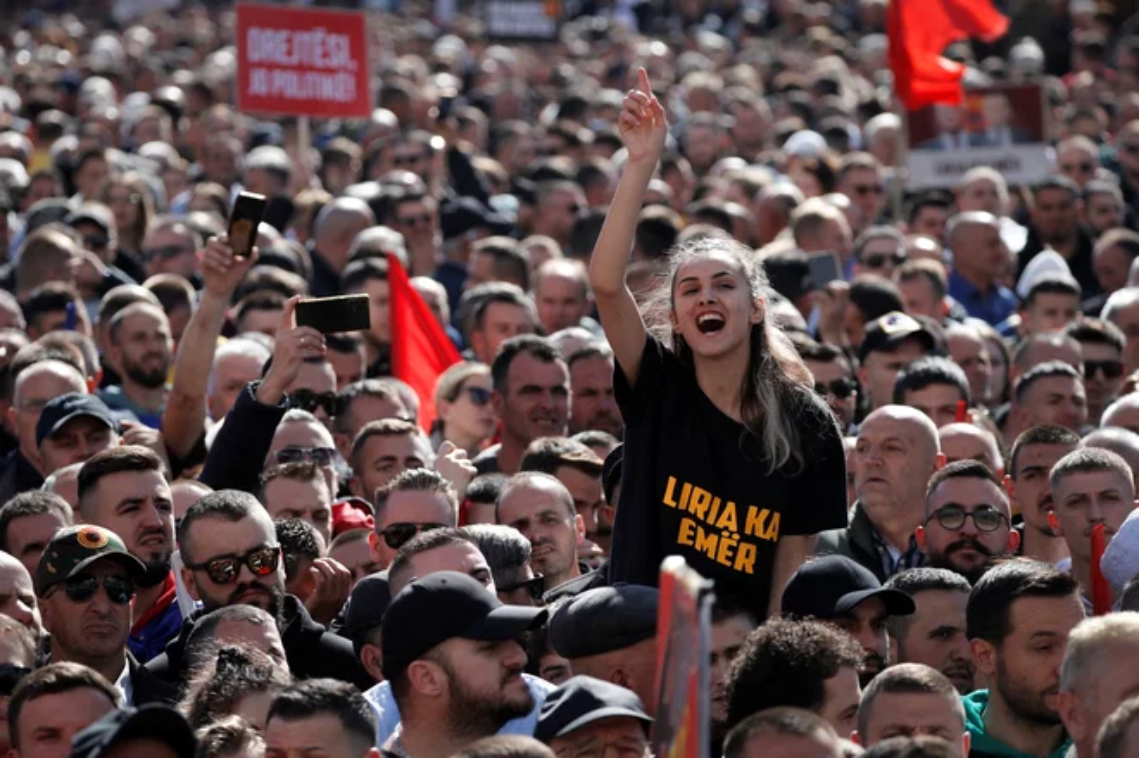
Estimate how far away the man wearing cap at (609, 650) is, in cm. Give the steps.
Opposite edges: (649, 586), (650, 715)
Physical size ≈ 30.4 cm
Apparent size = √((650 - 649)² + (715 - 586)²) = 129 px
Focal length ≈ 4630 px
Distance from the camera = focal length × physical size / apparent size = 4630 × 30.4 / 129 = 1091.1 cm
